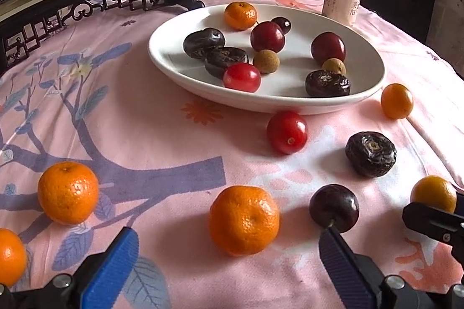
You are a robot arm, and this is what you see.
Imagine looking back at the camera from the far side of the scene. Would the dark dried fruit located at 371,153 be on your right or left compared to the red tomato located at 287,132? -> left
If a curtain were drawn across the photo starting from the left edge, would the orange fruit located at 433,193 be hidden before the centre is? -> no
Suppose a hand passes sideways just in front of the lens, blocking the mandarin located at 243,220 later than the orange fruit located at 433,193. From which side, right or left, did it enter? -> right
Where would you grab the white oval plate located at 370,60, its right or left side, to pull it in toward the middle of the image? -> left
